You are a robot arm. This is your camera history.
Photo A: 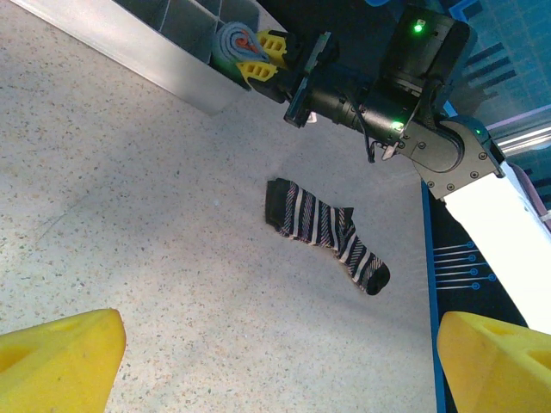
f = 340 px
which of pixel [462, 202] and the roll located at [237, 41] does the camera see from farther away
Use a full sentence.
From the camera's viewpoint, the farther of pixel [462, 202] and the roll located at [237, 41] is the roll located at [237, 41].
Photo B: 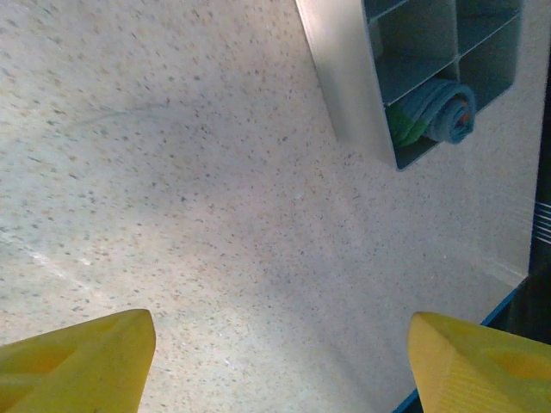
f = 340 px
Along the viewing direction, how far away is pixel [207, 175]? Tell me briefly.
In camera coordinates, pixel [207, 175] has a depth of 28.3 cm.
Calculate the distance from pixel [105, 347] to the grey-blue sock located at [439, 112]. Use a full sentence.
The grey-blue sock located at [439, 112] lies at a distance from pixel [105, 347] of about 26.7 cm.
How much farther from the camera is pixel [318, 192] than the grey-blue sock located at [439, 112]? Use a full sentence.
Seen from the camera, pixel [318, 192] lies further off than the grey-blue sock located at [439, 112] by about 9.7 cm.
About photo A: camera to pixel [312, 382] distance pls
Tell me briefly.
Pixel [312, 382] appears at a camera distance of 48.7 cm.
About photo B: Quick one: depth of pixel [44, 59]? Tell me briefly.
From the lens, pixel [44, 59] is about 19.9 cm away.
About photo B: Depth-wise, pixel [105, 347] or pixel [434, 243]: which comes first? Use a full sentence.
Of pixel [105, 347] and pixel [434, 243], the camera is closer to pixel [105, 347].
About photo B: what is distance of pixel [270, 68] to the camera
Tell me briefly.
The depth of pixel [270, 68] is 27.3 cm.
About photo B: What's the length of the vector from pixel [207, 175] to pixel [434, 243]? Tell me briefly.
Pixel [207, 175] and pixel [434, 243] are 39.3 cm apart.
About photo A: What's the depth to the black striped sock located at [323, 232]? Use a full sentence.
Relative to the camera, the black striped sock located at [323, 232] sits at a depth of 57.0 cm.
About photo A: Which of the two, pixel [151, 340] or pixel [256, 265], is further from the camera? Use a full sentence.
Comparing pixel [256, 265] and pixel [151, 340], the more distant object is pixel [256, 265].
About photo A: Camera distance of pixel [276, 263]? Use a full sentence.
Relative to the camera, pixel [276, 263] sits at a depth of 49.5 cm.
